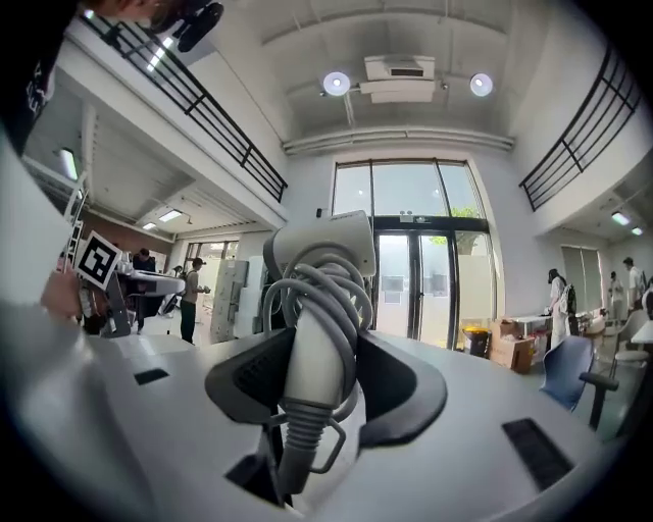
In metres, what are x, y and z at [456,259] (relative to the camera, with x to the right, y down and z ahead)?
(2.411, 0.056, 2.427)

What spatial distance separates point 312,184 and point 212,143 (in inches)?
90.30

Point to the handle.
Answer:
[312,358]

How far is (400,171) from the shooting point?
3210mm

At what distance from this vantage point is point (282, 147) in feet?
11.44

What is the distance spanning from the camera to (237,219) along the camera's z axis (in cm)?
345.8

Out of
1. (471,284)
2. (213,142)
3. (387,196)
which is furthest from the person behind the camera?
(387,196)

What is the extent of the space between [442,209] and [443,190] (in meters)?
0.51

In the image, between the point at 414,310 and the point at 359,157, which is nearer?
the point at 414,310

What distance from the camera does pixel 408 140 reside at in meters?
2.88

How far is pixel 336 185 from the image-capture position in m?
3.56

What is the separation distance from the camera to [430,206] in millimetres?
2814

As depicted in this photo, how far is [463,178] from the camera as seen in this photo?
271.6cm

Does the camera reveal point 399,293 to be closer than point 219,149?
No

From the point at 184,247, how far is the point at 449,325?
841.4cm

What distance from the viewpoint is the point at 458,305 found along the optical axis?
223.1 cm

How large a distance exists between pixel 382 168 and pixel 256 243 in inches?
138.38

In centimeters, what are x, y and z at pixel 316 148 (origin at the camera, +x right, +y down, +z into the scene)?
(-29.4, -272.6, 342.5)
